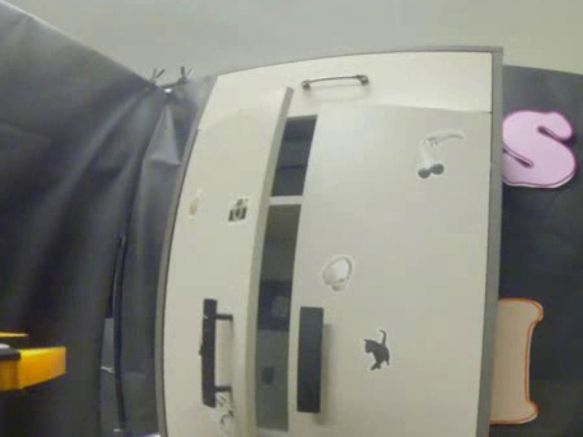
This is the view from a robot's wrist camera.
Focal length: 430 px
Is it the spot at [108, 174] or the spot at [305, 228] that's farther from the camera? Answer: spot at [108, 174]
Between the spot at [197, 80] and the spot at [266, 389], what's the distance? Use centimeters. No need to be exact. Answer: 103
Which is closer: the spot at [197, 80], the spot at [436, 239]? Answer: spot at [436, 239]
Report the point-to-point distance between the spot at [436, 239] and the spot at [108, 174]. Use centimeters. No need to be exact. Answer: 88
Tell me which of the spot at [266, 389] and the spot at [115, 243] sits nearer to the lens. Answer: spot at [266, 389]
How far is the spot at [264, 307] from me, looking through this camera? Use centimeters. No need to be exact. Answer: 86
